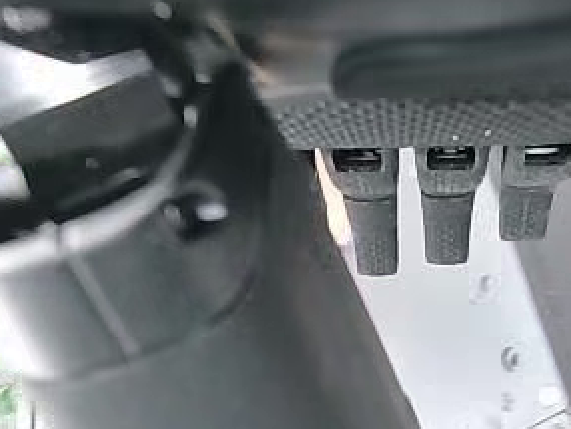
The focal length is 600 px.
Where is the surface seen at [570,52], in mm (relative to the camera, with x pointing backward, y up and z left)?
(-54, 14, -25)

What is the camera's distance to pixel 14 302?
0.057 metres

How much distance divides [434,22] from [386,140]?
3.6cm

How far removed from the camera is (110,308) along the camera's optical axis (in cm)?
5.8

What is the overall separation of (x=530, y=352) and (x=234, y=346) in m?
0.277

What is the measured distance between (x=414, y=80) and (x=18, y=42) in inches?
1.36

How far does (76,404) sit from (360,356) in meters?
0.033

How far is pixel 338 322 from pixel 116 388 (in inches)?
1.02

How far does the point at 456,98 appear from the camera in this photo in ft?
0.217

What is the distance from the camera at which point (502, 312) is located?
1.027ft

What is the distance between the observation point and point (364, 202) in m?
0.146

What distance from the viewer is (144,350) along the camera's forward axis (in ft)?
0.193

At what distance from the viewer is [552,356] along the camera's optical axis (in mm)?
297

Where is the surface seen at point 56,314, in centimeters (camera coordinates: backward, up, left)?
(-5.8, -1.0, 2.1)

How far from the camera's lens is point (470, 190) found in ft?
0.490

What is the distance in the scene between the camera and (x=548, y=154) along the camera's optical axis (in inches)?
4.58

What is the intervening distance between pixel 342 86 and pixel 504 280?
287mm

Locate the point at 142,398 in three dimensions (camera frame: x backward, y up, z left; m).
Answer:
(-0.060, -0.019, 0.015)
